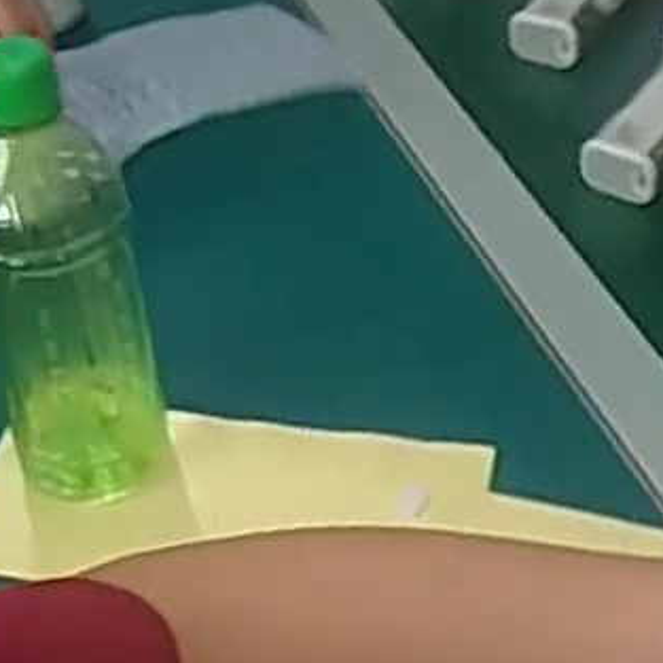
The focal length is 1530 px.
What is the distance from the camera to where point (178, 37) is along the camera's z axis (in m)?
0.857

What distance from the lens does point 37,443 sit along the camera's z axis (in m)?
0.650

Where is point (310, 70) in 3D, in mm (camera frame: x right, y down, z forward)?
(-12, -136, 813)

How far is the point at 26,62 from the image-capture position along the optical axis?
0.543 metres

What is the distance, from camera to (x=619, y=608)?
405mm

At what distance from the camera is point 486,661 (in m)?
0.417

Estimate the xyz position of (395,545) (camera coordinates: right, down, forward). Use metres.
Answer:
(0.018, 0.060, 0.427)

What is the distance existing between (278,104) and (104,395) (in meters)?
0.205

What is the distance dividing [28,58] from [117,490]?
19.7 cm

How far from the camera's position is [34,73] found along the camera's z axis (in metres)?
0.545

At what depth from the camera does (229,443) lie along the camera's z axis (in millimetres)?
688

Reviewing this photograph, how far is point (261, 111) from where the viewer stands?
79.8 centimetres

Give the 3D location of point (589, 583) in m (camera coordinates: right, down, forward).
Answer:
(0.068, 0.067, 0.408)

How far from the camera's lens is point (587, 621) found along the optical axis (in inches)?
16.04
